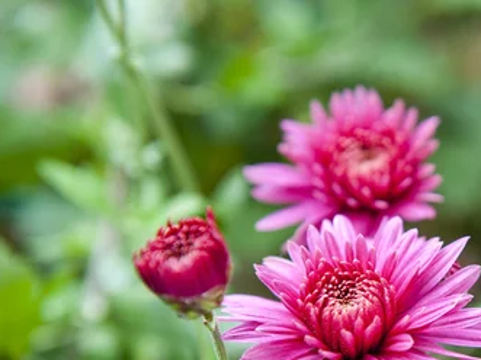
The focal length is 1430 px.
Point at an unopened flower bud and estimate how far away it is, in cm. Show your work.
Pixel: (186, 264)
Endpoints: (180, 221), (195, 314)
Size in pixels = √((195 - 180)² + (314 - 221)²) = 94 px
Real size ≈ 1.6 cm
Distance = focal length · real size / size in pixels = 1430 · 1.6 / 94 = 24.3 cm
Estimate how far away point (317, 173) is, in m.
0.273
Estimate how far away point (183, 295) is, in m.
0.239
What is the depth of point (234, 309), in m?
0.239
